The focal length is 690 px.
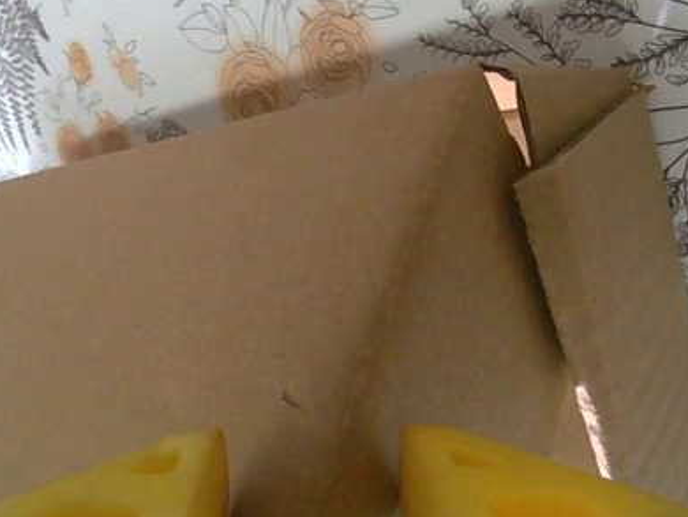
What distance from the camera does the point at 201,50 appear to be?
0.781 ft

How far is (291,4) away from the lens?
7.94 inches

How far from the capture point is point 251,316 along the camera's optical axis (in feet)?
0.392

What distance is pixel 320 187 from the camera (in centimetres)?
13.1

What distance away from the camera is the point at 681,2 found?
0.136 metres

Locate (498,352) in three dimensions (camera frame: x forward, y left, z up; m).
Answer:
(0.121, -0.026, -0.016)

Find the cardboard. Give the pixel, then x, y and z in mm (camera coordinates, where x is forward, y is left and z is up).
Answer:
(267, 286), at (122, 14, -5)

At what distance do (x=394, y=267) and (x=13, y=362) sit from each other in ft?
0.348

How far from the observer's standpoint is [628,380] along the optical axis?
0.452 ft

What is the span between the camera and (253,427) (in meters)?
0.103

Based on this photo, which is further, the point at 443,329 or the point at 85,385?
the point at 85,385

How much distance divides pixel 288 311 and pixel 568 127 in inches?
2.49

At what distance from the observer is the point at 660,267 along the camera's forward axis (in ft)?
0.487

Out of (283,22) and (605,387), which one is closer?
(605,387)

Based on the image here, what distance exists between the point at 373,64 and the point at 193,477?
14.2 cm

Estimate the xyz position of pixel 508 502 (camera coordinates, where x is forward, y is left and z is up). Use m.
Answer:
(0.074, -0.017, -0.025)

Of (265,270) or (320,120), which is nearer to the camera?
(265,270)
